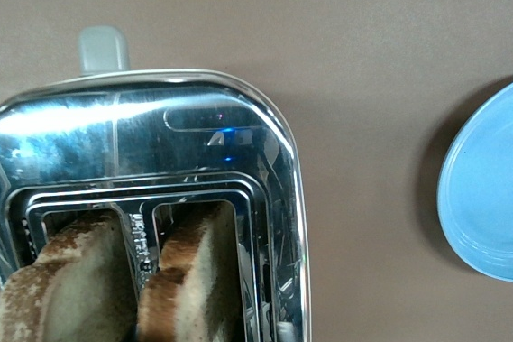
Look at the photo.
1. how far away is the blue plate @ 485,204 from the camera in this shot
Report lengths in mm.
329
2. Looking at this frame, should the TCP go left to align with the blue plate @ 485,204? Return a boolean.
False
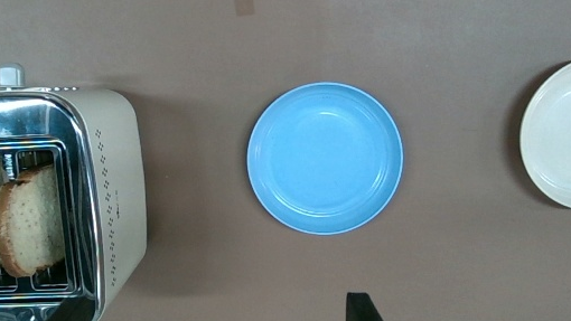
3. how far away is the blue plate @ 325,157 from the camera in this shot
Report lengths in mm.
573
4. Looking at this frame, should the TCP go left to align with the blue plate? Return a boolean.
False
